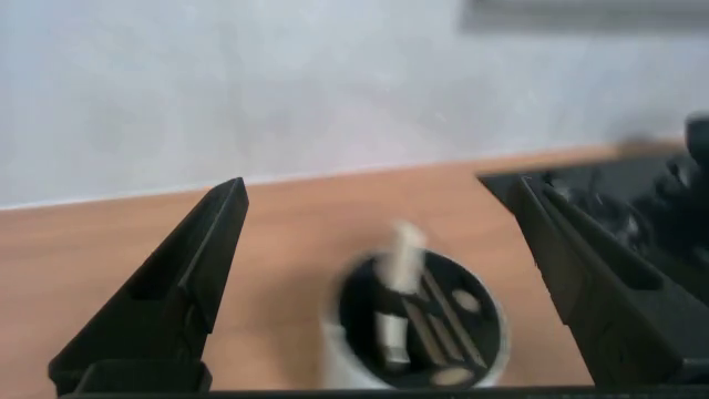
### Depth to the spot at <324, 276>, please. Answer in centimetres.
around 57.0 centimetres

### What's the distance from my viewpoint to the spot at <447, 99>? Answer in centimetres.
around 82.3 centimetres

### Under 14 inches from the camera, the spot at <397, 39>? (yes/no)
no

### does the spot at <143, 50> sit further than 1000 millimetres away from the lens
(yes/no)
no

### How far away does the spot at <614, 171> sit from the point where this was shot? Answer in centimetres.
around 97.8 centimetres

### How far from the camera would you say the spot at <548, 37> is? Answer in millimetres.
around 803 millimetres

